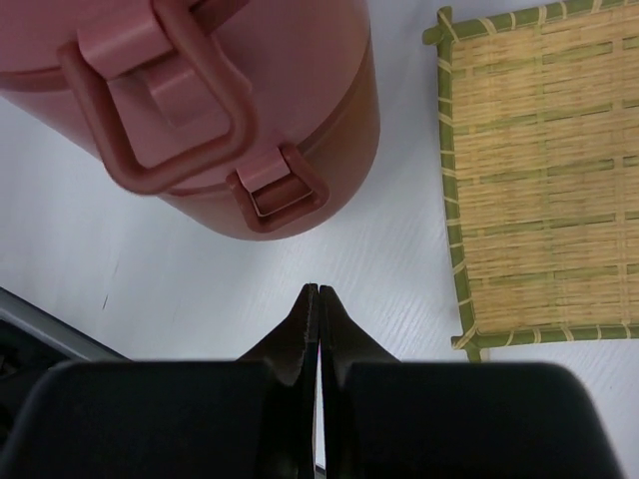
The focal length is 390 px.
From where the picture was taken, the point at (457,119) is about twenty-five centimetres away.
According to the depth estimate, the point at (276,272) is thirty-one centimetres from the camera.
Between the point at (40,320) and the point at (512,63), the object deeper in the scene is the point at (40,320).
